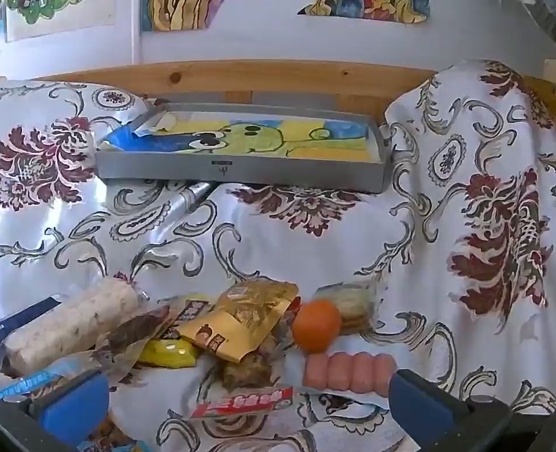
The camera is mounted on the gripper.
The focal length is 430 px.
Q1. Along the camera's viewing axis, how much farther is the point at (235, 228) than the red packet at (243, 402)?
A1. 19 centimetres

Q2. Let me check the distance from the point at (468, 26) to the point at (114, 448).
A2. 83 centimetres

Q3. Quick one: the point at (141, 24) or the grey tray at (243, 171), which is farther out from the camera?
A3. the point at (141, 24)

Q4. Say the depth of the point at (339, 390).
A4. 26 centimetres

